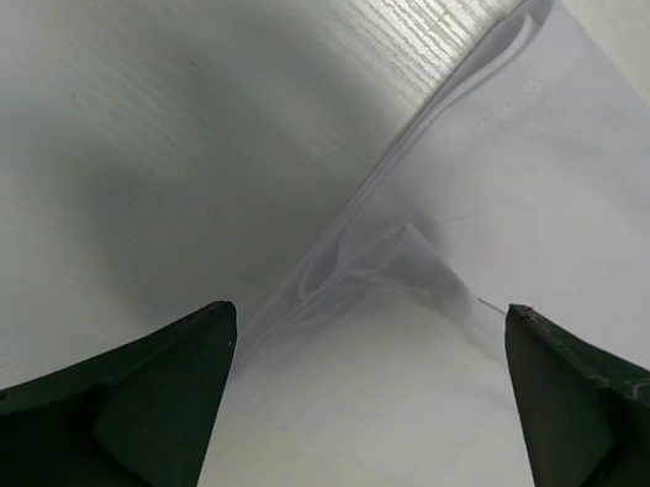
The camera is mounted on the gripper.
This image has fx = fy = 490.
<question>Advance the TCP 100 millimeters along its approach direction: would it remain short of the white cloth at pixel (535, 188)?</question>
<answer>No</answer>
<question>Is the white cloth on the left or right of the gripper as seen in the photo? Tell me briefly.</question>
<answer>Should be right.</answer>
